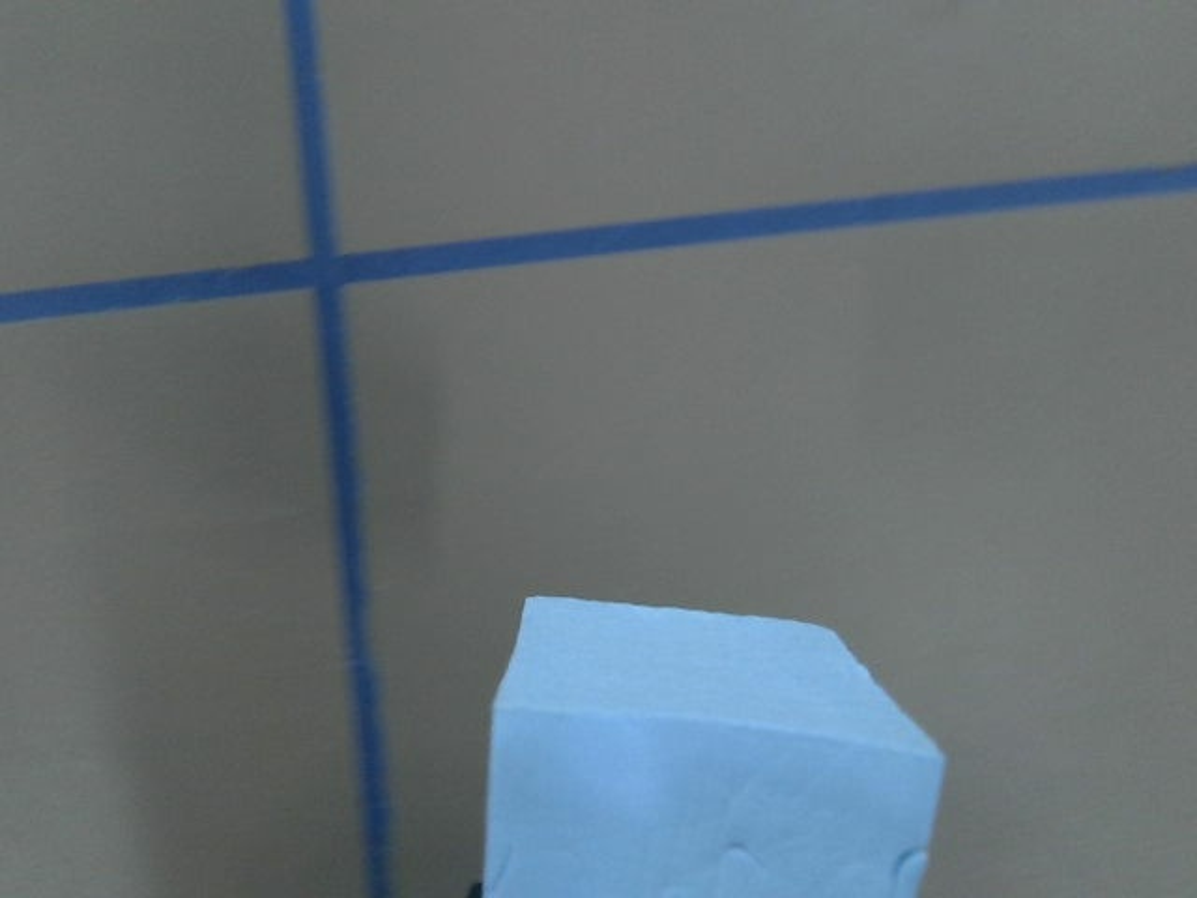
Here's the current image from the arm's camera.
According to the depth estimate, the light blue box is 12 centimetres from the camera.
